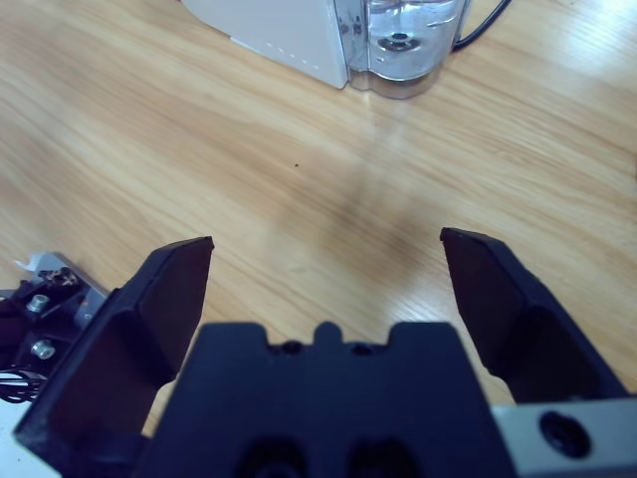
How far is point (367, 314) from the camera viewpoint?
24.1 cm

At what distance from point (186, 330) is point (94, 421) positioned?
0.04 metres

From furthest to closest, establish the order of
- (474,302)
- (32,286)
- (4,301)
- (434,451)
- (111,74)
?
(111,74) → (32,286) → (4,301) → (474,302) → (434,451)

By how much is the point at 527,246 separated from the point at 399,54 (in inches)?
6.55

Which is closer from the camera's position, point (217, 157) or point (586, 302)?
point (586, 302)

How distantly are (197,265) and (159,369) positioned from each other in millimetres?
37

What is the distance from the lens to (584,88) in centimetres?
22.1

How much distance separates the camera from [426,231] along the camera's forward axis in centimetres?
23.7

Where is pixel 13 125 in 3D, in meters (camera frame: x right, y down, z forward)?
(-0.366, -0.148, 0.328)

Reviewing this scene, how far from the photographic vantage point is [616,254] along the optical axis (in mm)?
211

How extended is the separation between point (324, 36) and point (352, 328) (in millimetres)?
213

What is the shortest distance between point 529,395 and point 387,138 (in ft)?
0.71

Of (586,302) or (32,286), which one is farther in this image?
(32,286)

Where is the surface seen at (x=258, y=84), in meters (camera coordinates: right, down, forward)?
(-0.063, -0.156, 0.273)

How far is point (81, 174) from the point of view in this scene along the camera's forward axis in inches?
11.96

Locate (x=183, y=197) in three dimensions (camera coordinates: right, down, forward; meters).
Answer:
(-0.135, -0.052, 0.280)

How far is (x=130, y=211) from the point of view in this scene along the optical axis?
0.949ft

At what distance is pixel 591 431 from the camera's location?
0.143ft

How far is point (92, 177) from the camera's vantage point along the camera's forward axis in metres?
0.30

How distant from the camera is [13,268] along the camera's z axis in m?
0.31

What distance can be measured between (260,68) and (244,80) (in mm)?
18

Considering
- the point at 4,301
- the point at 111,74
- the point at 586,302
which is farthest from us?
the point at 111,74
